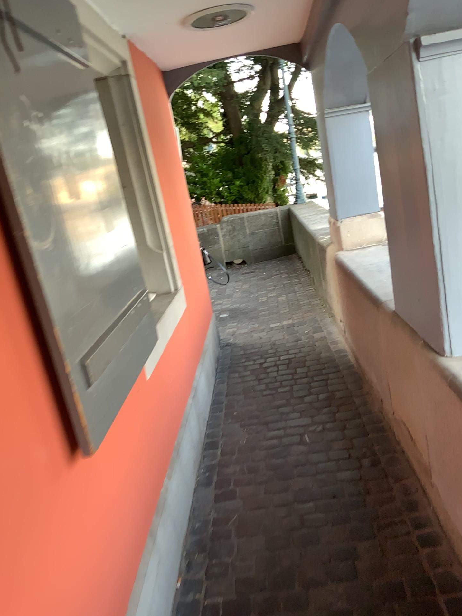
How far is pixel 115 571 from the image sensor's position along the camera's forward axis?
4.66 feet

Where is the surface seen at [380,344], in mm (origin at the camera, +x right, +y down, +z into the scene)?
(692, 169, 2374)

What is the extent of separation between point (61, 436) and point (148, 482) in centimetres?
72

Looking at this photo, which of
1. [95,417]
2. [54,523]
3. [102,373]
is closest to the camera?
[54,523]

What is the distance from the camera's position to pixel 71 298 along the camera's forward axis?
1.28 metres

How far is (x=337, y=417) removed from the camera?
112 inches

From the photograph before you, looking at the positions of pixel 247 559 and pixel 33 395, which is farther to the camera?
pixel 247 559

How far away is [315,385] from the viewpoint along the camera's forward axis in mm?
3269

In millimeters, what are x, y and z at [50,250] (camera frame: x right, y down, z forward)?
(-431, -137, 1223)

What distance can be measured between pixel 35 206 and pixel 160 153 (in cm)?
226

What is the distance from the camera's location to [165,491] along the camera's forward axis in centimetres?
204

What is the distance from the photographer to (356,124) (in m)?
3.47

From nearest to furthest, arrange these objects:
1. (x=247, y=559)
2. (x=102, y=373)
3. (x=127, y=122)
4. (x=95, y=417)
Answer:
(x=95, y=417) → (x=102, y=373) → (x=247, y=559) → (x=127, y=122)

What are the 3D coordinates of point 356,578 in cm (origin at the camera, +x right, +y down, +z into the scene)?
(43, 93, 177)

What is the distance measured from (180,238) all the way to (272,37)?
145 centimetres

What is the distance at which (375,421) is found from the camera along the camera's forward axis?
272 cm

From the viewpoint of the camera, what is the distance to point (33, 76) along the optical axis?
4.34ft

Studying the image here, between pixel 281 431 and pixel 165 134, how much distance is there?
2126mm

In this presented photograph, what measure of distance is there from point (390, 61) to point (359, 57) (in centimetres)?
167

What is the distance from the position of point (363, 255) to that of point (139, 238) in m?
1.56

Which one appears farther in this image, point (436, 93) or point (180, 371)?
point (180, 371)

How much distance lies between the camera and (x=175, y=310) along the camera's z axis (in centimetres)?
294
